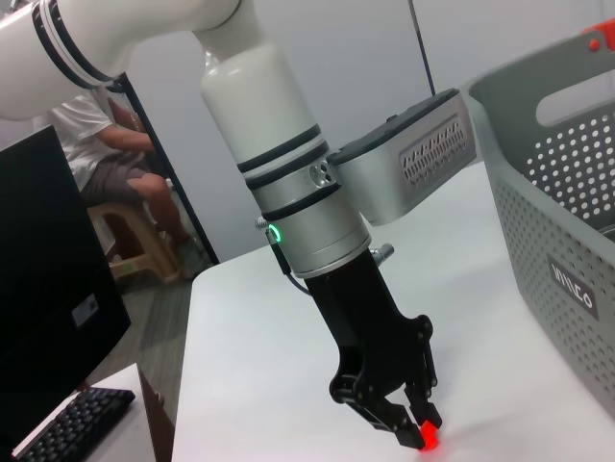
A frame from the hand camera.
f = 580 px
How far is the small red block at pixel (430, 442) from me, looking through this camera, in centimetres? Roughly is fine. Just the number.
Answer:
41
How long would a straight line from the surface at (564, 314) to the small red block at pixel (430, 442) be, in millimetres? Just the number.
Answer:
126
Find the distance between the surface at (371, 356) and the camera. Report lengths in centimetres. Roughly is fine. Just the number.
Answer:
36
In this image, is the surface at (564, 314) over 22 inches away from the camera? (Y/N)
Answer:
N.
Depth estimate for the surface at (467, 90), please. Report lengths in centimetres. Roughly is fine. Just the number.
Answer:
44
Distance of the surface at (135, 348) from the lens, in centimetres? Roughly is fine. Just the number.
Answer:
216
